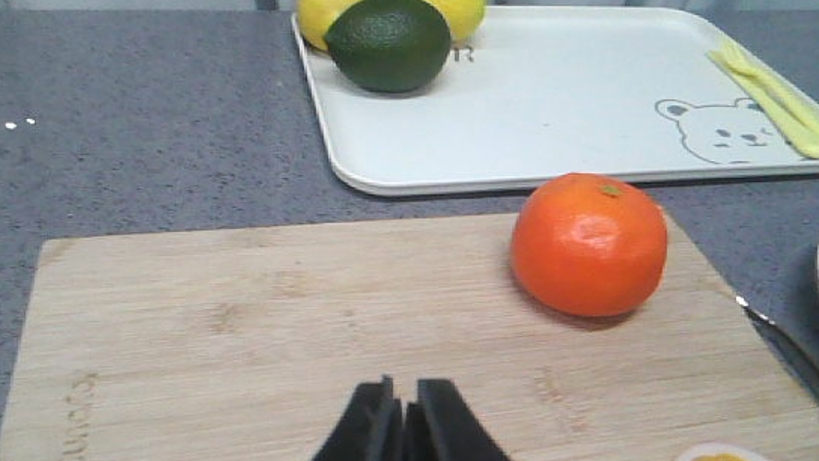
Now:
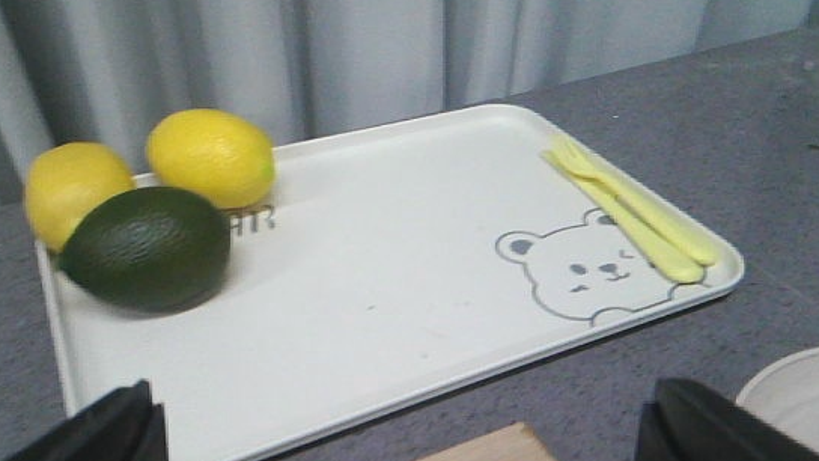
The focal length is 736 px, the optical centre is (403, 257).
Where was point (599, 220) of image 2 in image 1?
[748, 106]
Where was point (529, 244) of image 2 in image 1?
[684, 110]
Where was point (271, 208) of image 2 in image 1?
[471, 49]
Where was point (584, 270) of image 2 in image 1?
[728, 134]
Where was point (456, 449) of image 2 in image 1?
hidden
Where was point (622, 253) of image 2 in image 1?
[763, 130]
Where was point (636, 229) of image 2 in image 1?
[780, 116]
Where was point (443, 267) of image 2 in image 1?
[608, 112]
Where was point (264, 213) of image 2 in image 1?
[465, 50]
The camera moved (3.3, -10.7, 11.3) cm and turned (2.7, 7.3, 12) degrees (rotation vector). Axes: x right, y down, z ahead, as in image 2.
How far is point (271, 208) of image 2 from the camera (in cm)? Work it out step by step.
In image 1: (471, 49)
Lens distortion: small
With the camera's turn undone = (471, 49) rotated by (-2.7, -7.3, -12) degrees = (337, 86)
Shift in y = 86 - 208 = -122 px
Pixels from centre = 86 - 257 = -171 px
Depth = (focal length · move down - pixels from centre · move ahead) / shift = (736 · (-10.7) - (-171) · 11.3) / (-122) = (-7875.2 - (-1932.3)) / (-122) = -5942.9 / (-122) = 48.7 cm
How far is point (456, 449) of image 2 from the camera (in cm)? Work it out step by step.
In image 1: hidden, so can't triangulate
Depth ≈ 31.8 cm
